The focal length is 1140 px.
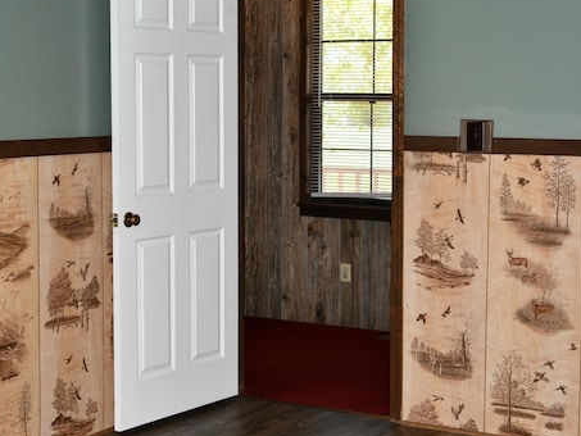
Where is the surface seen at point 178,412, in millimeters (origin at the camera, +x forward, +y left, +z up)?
(5144, 505, -879)

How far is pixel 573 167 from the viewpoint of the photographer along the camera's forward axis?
4.67 m

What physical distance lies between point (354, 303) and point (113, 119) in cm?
290

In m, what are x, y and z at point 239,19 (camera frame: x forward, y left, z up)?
(5.41, 0.24, 0.95)

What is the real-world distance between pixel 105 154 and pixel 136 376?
0.97 m

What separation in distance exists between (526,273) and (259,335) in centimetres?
256

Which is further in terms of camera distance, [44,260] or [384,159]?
[384,159]

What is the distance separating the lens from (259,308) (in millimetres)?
7564

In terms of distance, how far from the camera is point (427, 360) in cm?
509

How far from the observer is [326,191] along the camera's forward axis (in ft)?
23.9

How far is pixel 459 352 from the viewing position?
5005 millimetres

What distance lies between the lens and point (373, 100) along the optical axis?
703cm

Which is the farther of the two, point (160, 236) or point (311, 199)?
point (311, 199)

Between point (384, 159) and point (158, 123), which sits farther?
point (384, 159)

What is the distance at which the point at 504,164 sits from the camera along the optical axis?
482 centimetres

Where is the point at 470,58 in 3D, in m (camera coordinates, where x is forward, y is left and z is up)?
(4.88, -0.77, 0.68)

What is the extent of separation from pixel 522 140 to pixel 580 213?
385 mm

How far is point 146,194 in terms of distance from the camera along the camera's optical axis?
16.0 ft

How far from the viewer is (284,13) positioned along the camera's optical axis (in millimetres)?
7263

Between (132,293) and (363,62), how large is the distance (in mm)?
2775

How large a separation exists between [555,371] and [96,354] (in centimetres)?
195
